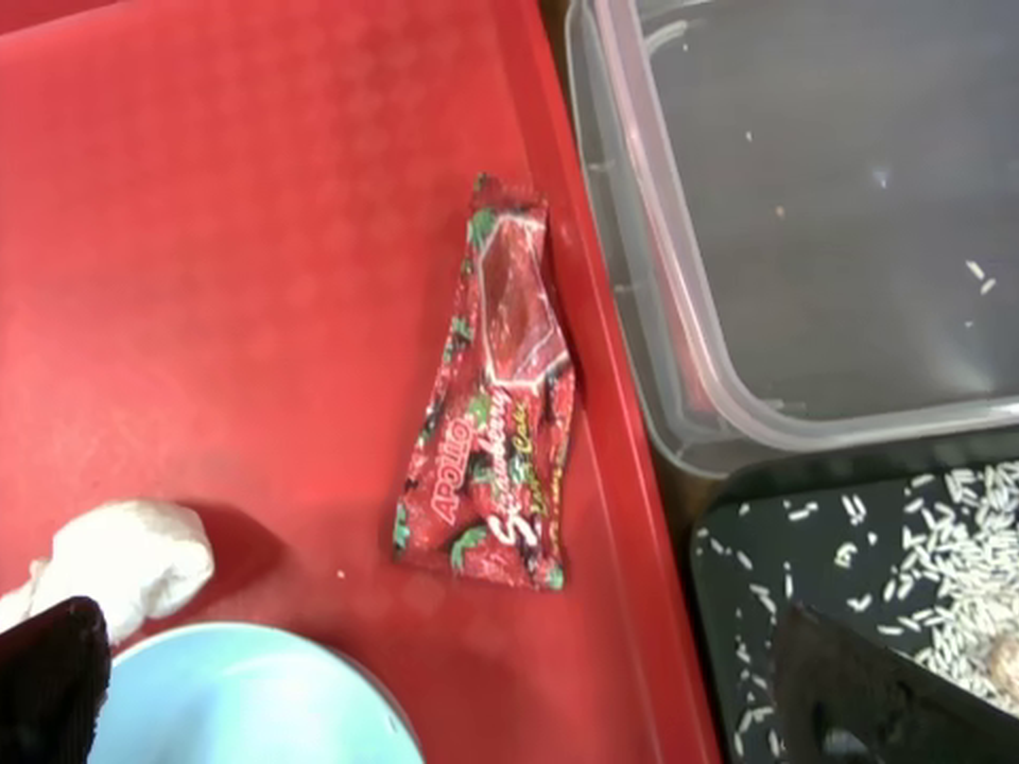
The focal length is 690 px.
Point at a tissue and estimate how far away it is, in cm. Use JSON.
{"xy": [115, 563], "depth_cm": 20.9}
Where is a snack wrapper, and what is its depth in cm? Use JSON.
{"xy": [497, 393], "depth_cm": 23.2}
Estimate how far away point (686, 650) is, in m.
0.199
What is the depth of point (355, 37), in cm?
27.3
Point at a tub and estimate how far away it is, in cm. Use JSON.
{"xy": [869, 213], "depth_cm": 22.9}
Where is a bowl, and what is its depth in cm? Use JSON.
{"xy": [264, 701], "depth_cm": 22.5}
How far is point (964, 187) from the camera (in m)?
0.226
